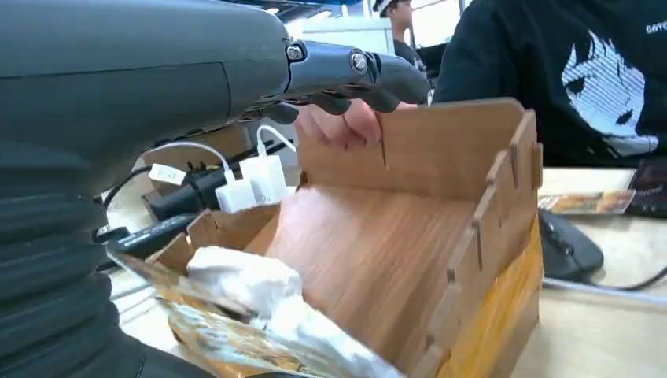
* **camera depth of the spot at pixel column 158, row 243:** 44.1 centimetres.
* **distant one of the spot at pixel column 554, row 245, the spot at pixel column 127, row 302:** The spot at pixel column 127, row 302.
